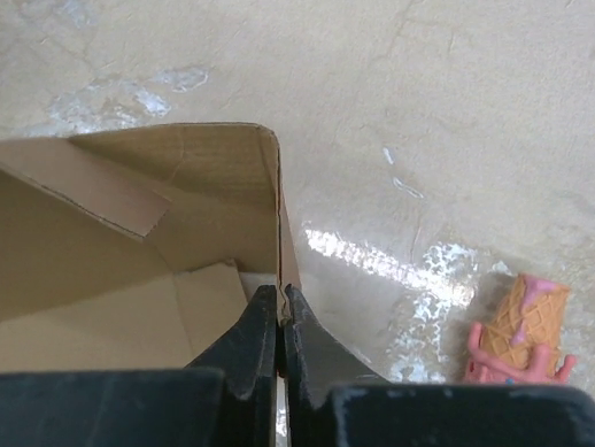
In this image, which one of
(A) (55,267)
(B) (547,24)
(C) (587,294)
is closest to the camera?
(A) (55,267)

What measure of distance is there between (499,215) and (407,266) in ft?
0.168

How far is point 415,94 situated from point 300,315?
0.533ft

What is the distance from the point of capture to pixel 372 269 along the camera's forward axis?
22.3 centimetres

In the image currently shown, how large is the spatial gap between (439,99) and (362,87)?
39 millimetres

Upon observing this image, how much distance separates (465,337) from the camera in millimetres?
215

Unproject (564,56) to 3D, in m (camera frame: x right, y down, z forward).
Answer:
(0.135, -0.084, 0.233)

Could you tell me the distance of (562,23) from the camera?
0.236 metres

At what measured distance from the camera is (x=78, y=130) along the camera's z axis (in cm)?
24.3

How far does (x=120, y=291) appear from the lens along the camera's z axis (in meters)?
0.223

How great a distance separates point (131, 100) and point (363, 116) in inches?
4.91

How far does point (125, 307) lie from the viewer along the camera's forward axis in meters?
0.223

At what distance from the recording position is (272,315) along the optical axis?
11.3 centimetres

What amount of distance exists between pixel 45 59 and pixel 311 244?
18.3cm

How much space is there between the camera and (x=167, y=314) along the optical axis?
0.221 metres

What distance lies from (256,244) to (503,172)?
0.127m

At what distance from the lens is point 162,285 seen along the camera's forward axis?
0.223 metres

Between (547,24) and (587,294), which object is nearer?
(587,294)

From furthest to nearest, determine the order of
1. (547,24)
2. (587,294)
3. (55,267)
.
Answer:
(547,24) → (587,294) → (55,267)

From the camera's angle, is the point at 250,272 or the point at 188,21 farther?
the point at 188,21

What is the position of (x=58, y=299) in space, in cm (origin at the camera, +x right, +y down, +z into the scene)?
(-11.8, 3.7, 21.6)

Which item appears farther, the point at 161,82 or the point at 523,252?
the point at 161,82

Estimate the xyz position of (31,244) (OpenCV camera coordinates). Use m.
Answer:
(-0.099, 0.008, 0.164)
